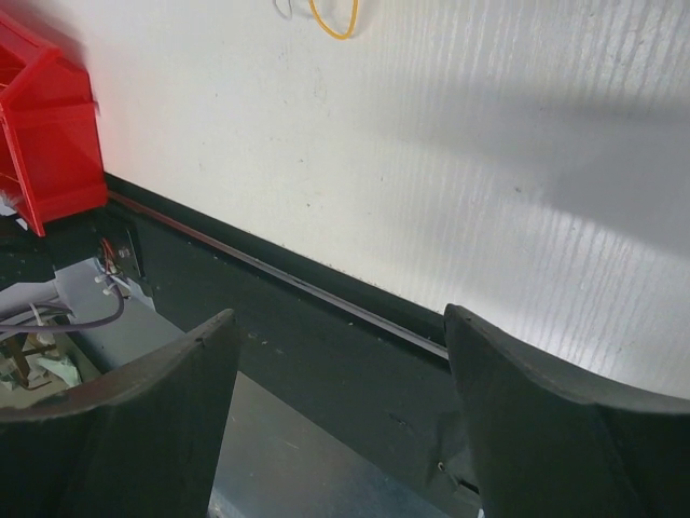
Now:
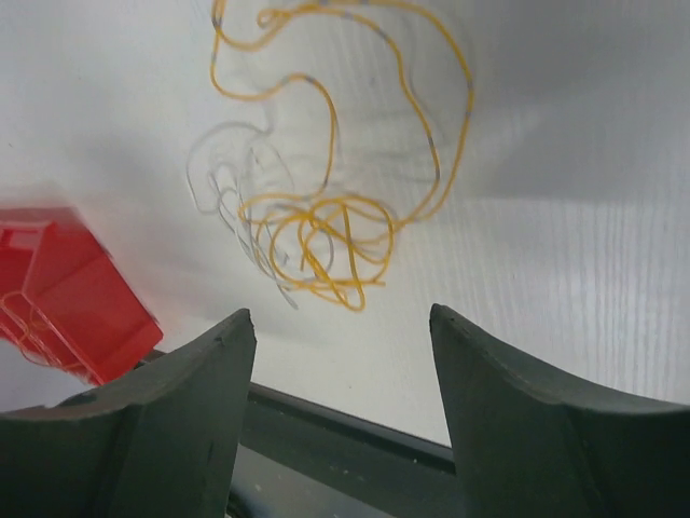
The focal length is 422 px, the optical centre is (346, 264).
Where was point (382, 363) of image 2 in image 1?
[359, 155]
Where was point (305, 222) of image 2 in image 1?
out of view
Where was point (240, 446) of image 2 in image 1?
[155, 315]
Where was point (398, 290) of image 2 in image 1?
[419, 18]
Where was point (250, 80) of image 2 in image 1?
out of view
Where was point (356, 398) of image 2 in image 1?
[310, 222]
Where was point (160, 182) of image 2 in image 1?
out of view
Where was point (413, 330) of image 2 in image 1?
[417, 91]
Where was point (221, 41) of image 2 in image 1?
out of view
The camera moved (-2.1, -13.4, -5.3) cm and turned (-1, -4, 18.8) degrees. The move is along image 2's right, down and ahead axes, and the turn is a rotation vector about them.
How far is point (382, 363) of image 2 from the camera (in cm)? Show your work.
Same point in image 1: (359, 155)
Lens distortion: small
With the camera's turn undone = (359, 155) rotated by (1, 4, -18.8) degrees = (351, 144)
Parallax in y = 144 - 363 = -219 px
Pixels from centre = 144 - 264 = -120 px
Depth = (focal length * move down - pixels from centre * move ahead) / parallax = (422 * (-13.4) - (-120) * (-5.3)) / (-219) = (-5654.8 - 636) / (-219) = -6290.8 / (-219) = 28.7 cm
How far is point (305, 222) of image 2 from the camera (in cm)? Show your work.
Same point in image 1: out of view, so can't triangulate
Depth ≈ 23.9 cm
